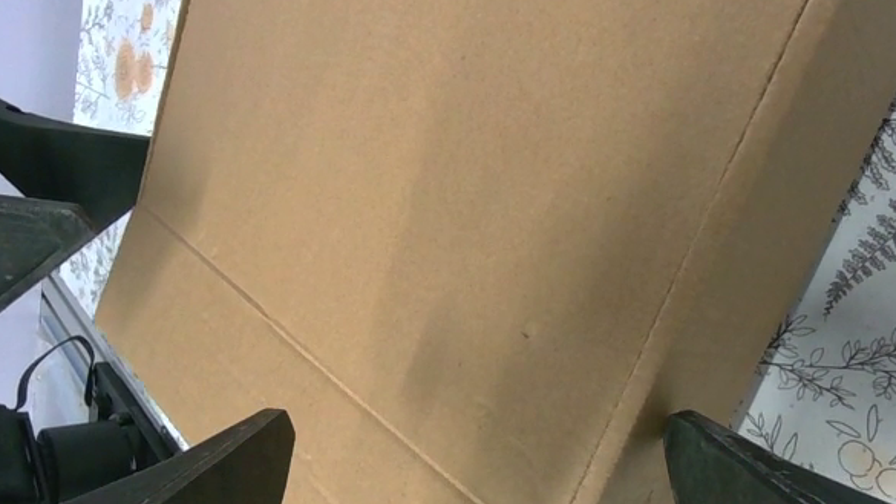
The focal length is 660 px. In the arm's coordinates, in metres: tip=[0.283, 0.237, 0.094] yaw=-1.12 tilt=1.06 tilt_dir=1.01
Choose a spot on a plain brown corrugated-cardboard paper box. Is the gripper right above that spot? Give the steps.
Plain brown corrugated-cardboard paper box: pixel (504, 167)
Going straight down, the gripper lands at: (507, 416)
Gap right in the picture ≈ -0.005 m
Gap up in the picture ≈ 0.060 m
Picture right, in the arm's axes = (cos(yaw), sin(yaw)) = (cos(-1.12), sin(-1.12)) = (0.436, -0.900)
Picture up, in the arm's axes = (-sin(yaw), cos(yaw)) = (0.900, 0.436)
Move = gap right × picture right + gap up × picture up = -0.005 × (0.436, -0.900) + 0.060 × (0.900, 0.436) = (0.052, 0.031) m
Goal = tip + move = (0.283, 0.237) + (0.052, 0.031) = (0.335, 0.268) m
Distance to move = √(0.052² + 0.031²) = 0.061 m
Lined up (within 0.02 m)? 0.061 ≥ 0.02, so no
